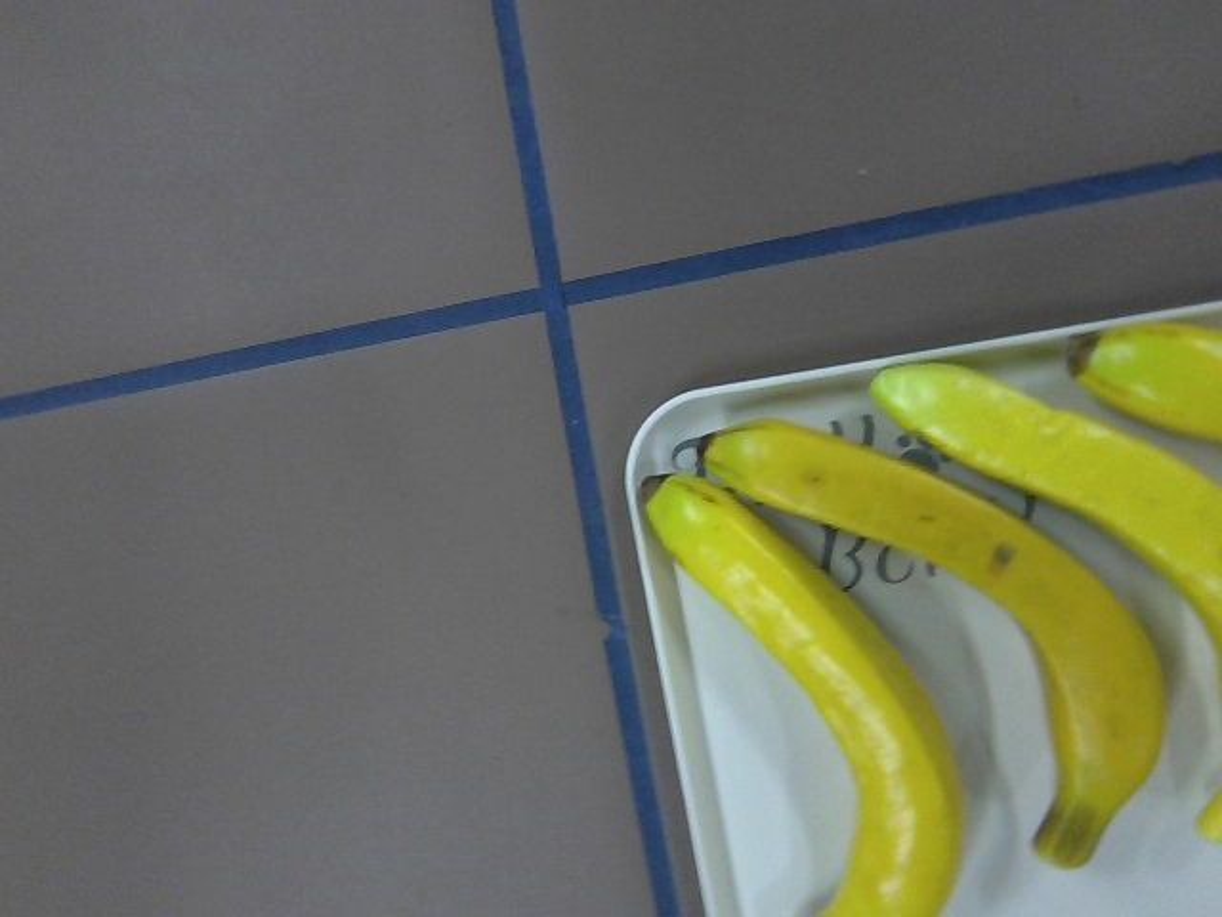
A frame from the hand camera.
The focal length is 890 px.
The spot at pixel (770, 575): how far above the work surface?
3.4 cm.
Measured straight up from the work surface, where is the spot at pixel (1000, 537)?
3.5 cm.
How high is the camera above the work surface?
35.2 cm.
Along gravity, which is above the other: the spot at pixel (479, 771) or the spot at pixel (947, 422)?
The spot at pixel (947, 422).
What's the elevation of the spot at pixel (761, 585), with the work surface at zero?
3.4 cm.
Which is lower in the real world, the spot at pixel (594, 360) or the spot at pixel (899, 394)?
The spot at pixel (594, 360).
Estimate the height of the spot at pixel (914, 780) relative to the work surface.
3.0 cm.
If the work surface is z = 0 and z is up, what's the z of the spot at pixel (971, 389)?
2.5 cm.
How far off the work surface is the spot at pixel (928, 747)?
2.9 cm.
